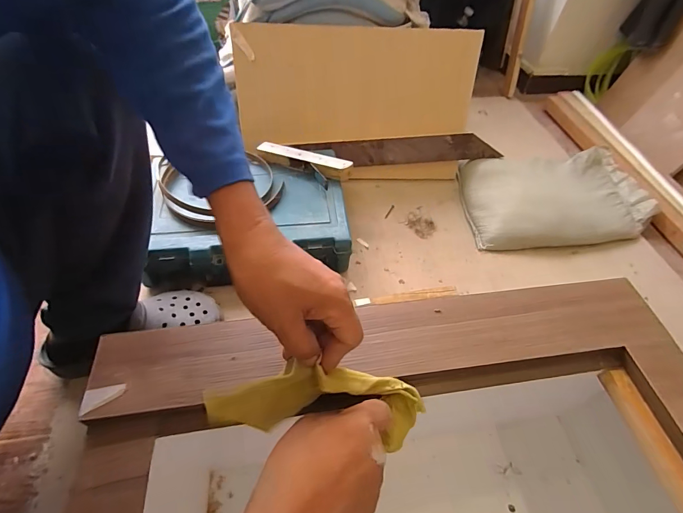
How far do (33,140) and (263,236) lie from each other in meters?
0.255

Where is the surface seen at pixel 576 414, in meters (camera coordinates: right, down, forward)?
(0.359, 0.241, 0.549)

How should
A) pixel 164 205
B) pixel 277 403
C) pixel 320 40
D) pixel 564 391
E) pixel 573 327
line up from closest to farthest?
pixel 277 403, pixel 573 327, pixel 564 391, pixel 164 205, pixel 320 40

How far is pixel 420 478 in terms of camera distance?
0.512 m

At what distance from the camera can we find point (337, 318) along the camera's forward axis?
289 mm

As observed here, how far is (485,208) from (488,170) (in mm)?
106

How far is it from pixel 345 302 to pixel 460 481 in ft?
1.303

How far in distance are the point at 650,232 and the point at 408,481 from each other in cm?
83.0

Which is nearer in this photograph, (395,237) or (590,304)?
(590,304)

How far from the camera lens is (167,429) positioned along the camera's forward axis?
343mm

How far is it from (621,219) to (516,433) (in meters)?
0.614

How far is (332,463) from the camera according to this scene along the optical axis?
0.865 feet

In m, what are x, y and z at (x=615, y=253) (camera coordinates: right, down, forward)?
(0.626, -0.007, 0.820)

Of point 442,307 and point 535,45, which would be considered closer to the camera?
point 442,307

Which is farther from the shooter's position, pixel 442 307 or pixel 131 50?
pixel 442 307

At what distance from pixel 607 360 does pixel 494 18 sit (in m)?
1.255

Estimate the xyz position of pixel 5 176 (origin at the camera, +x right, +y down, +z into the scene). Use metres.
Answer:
(-0.325, -0.077, 0.348)

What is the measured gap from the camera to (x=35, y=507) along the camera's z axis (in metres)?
0.501

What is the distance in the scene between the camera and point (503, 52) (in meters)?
1.362

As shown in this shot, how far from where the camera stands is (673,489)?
34.5cm

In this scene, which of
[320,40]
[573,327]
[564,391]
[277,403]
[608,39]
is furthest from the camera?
[608,39]

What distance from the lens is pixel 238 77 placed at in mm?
808

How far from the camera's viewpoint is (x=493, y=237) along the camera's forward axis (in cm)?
79.5
